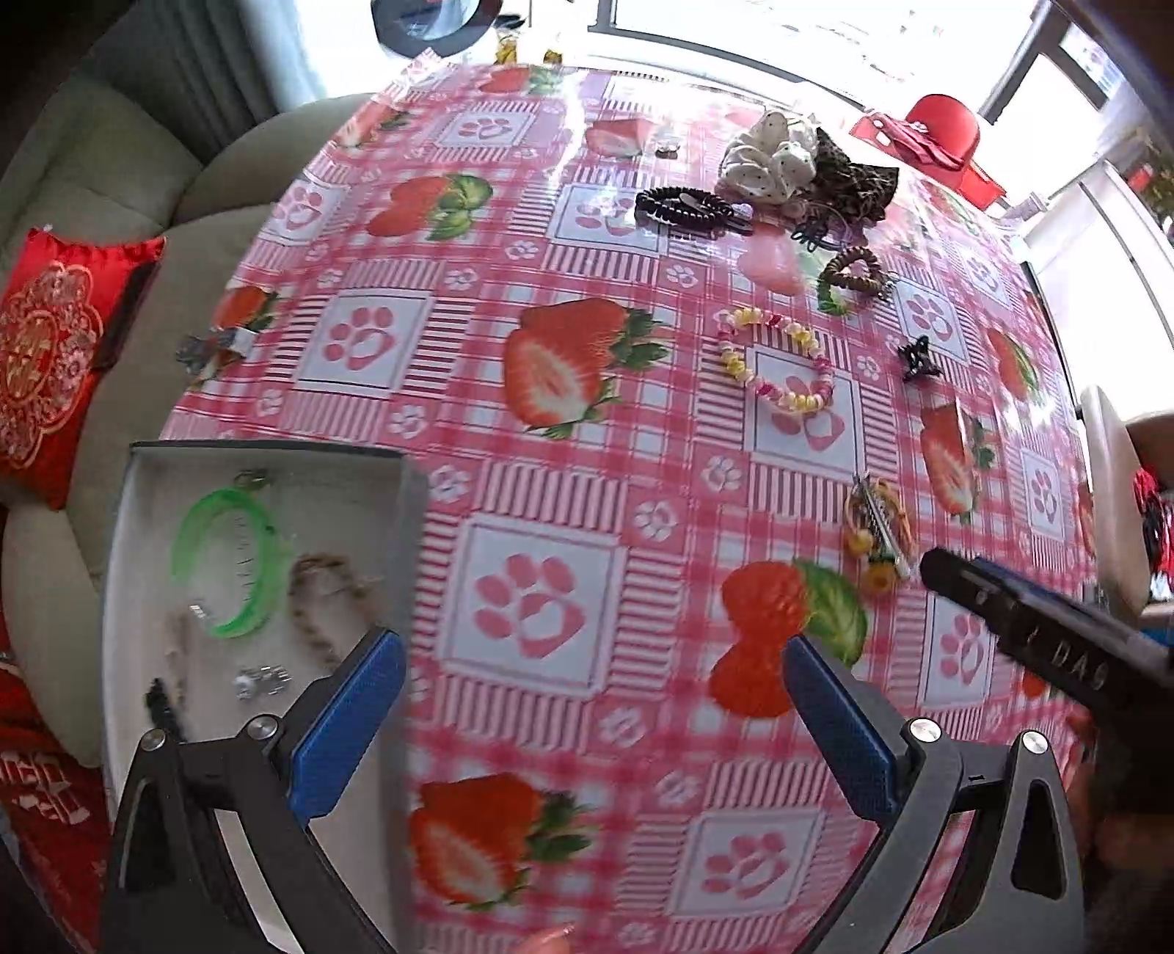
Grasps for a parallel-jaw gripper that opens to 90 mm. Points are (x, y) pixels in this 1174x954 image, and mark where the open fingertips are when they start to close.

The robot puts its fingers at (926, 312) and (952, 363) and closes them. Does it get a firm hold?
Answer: No

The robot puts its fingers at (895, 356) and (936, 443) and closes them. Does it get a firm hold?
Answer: No

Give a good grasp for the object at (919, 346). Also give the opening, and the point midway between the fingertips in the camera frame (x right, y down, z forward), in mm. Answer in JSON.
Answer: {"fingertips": [[903, 335], [931, 391]], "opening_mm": 44, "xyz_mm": [218, -93, 235]}

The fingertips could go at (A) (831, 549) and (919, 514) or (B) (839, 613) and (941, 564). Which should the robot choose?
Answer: A

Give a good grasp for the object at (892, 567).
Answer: [[832, 542], [916, 518]]

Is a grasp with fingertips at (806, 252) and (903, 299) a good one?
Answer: No

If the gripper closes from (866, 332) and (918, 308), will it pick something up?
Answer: No

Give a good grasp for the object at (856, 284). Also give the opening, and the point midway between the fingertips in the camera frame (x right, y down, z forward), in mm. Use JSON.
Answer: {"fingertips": [[829, 247], [887, 307]], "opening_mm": 60, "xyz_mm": [190, -160, 252]}

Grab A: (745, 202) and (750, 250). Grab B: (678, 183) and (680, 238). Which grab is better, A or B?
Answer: B

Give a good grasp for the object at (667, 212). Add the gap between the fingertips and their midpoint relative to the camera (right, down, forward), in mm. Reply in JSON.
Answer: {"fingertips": [[627, 192], [741, 230]], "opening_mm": 82, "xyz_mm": [63, -198, 257]}

